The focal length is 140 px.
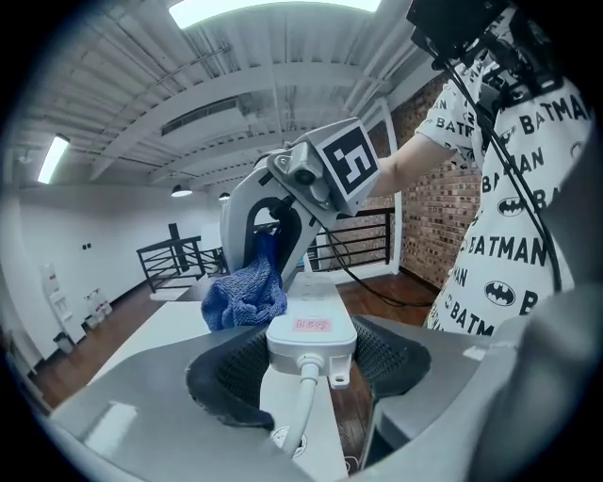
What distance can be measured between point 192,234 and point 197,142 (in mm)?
3154

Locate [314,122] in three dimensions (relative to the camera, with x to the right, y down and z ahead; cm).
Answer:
(21.1, -265.4, 259.7)

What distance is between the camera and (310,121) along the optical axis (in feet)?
8.388

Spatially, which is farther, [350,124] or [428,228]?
[428,228]

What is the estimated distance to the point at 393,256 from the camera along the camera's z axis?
6.153 feet

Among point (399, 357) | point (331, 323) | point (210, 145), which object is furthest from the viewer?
point (210, 145)

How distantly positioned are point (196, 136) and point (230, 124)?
26.69 inches

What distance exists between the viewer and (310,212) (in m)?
0.145

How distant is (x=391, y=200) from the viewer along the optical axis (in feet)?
6.252

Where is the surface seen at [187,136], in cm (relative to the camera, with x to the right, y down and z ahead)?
(-199.9, -180.8, 167.7)

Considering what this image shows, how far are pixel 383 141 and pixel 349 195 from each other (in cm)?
239.5

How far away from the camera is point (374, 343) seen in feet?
0.210

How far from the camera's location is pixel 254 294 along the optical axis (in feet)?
0.311

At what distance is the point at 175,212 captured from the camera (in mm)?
3581

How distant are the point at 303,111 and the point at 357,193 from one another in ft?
9.192

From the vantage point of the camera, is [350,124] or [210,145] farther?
[210,145]

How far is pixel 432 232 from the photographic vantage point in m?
1.257

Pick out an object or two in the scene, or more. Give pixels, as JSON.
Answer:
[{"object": "cord", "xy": [303, 400]}]
